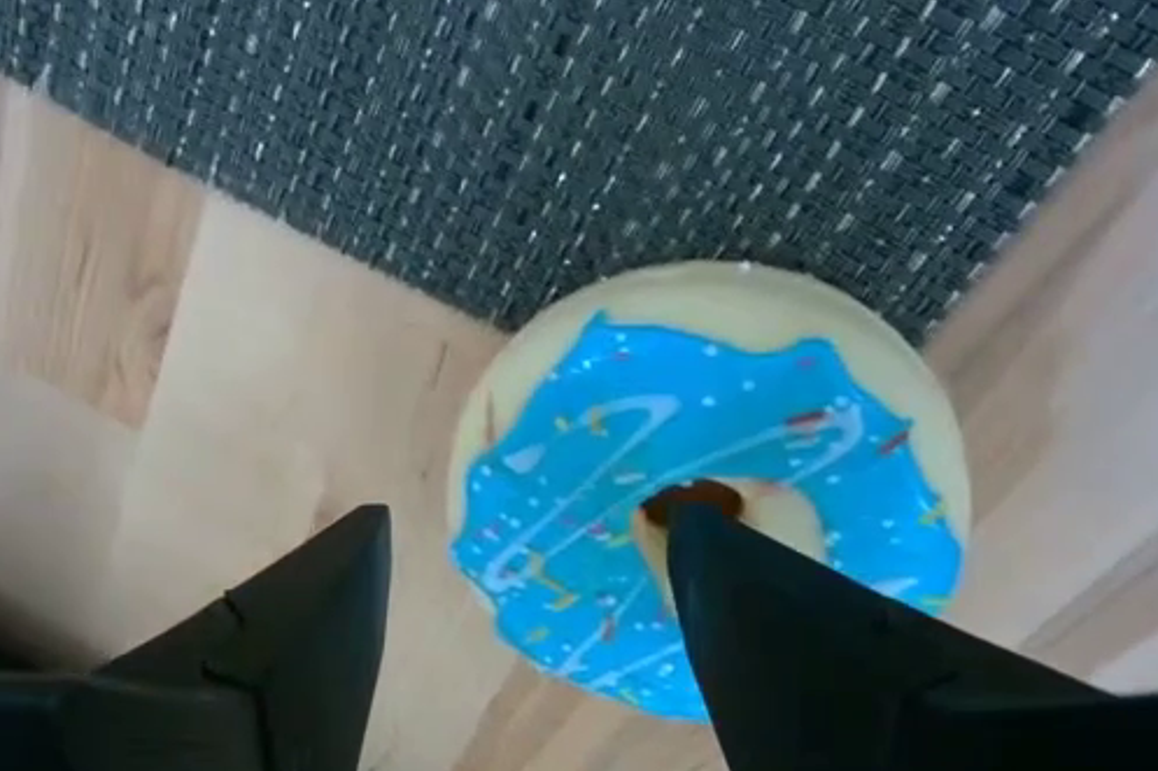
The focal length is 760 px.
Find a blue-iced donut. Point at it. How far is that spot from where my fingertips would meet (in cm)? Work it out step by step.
Where the fingertips would meet: pixel (536, 542), depth ≈ 11.0 cm
Blue-iced donut: pixel (707, 369), depth ≈ 10.5 cm
Ahead = object depth - fingertip depth = 10.5 - 11.0 = -0.5 cm
Right of the fingertips ≈ 2.3 cm
Down from the fingertips ≈ -2.5 cm
Distance = √(ahead² + right² + down²) = √((-0.5)² + 2.3² + (-2.5)²) = 3.4 cm
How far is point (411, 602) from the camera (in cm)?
18.2
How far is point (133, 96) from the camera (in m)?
0.14
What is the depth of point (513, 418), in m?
0.12
